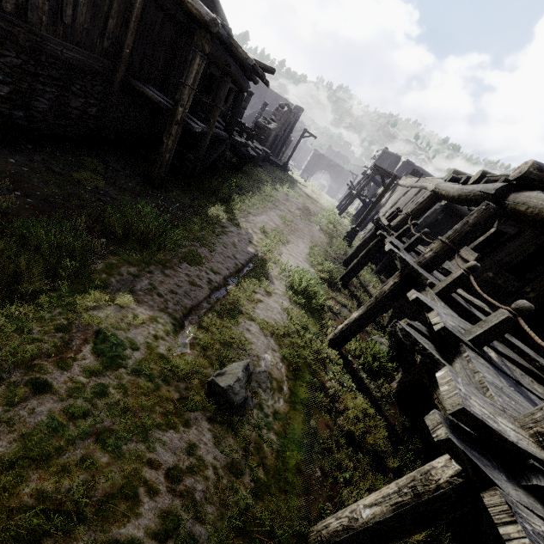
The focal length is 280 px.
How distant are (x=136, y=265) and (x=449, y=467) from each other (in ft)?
18.3

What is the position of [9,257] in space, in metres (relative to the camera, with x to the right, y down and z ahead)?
(-4.04, -0.23, 4.25)

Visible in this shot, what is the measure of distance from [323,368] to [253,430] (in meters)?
2.87

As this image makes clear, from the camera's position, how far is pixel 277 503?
337cm

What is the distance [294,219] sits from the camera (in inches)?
592

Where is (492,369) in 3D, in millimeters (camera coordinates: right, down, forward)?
(2591, 1152, 3224)

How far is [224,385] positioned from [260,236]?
22.9ft

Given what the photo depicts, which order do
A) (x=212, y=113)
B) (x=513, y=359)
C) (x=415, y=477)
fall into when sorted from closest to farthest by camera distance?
1. (x=415, y=477)
2. (x=513, y=359)
3. (x=212, y=113)

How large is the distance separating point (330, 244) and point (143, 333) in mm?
12320

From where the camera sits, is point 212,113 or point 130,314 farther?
point 212,113

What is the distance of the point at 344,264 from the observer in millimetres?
13525

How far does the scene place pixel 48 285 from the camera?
4008mm

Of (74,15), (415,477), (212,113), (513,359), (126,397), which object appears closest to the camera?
(415,477)

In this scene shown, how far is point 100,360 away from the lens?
3593mm

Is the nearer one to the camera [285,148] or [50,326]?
[50,326]

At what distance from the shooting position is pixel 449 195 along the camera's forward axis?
7.85 meters

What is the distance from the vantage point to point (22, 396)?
2.86 metres

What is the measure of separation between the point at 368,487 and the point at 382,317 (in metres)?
7.41

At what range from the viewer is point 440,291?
490 cm

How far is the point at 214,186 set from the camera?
1183 centimetres

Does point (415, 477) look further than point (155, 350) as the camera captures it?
No

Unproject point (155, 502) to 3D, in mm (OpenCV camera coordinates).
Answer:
(-1173, 2308, 2754)

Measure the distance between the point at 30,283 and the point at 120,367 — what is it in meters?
1.72
